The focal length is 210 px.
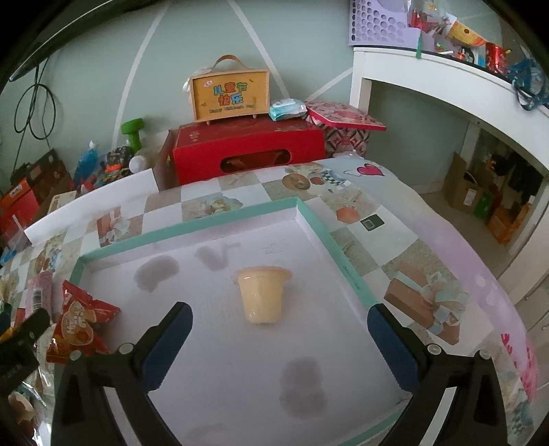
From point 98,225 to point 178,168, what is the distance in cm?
19.0

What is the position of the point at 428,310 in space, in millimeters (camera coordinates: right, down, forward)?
(141, 65, 153)

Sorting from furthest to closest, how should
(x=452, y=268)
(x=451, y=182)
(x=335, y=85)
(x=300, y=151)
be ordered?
1. (x=451, y=182)
2. (x=335, y=85)
3. (x=300, y=151)
4. (x=452, y=268)

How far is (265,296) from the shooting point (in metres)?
0.15

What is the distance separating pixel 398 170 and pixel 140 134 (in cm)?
117.0

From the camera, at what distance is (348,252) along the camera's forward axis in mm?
215

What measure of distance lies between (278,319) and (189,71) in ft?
2.12

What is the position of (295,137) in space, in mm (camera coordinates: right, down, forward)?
(38, -230, 422)

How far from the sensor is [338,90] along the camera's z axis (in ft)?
1.93

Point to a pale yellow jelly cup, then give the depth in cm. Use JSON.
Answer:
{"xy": [263, 295], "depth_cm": 15.2}

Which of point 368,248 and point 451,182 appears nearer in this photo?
point 368,248

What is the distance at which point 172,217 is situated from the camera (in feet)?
0.85

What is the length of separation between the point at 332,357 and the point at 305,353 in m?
0.02

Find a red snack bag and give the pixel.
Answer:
(81,321)

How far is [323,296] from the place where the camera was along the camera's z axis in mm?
181

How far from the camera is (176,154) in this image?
13.93 inches

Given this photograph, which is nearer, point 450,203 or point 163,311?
point 163,311

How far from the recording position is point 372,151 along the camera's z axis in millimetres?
825

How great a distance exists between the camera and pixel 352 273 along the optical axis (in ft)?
0.56

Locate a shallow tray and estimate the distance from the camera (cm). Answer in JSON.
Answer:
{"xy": [220, 225], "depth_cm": 22.8}
